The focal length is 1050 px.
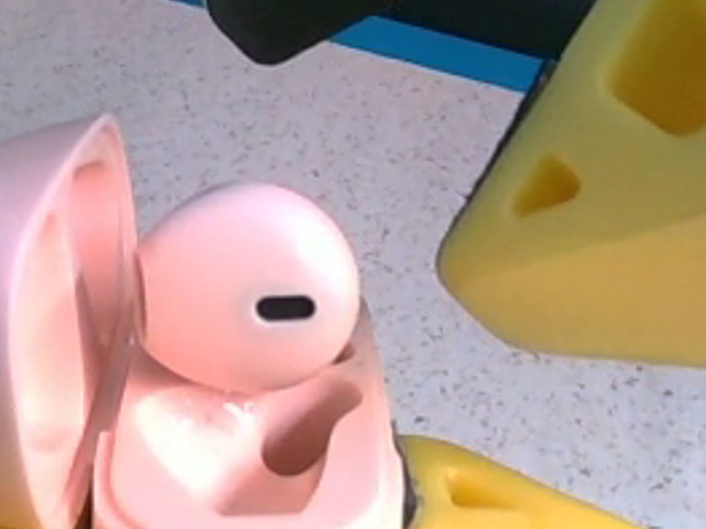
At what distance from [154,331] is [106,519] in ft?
0.051

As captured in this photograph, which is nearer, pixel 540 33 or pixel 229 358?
pixel 229 358

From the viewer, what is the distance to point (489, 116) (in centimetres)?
63.1

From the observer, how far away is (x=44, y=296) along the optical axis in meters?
0.069

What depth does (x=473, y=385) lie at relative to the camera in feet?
1.508

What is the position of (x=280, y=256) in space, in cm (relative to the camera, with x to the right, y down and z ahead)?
(-0.5, -0.1, 7.3)

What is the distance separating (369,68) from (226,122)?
0.119 m

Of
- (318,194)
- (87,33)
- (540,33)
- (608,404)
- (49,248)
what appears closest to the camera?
(49,248)

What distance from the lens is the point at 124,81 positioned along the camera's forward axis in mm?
588

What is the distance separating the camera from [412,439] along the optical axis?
87mm

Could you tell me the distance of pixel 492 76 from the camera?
688 millimetres

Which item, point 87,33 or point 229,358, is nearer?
point 229,358

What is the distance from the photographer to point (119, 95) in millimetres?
578

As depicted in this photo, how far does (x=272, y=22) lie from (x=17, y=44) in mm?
512

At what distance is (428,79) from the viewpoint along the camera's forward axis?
653mm

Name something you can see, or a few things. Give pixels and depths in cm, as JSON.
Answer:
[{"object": "half-seated bud", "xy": [245, 294], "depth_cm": 7.3}]

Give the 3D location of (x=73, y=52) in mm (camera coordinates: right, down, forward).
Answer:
(-167, -126, 604)
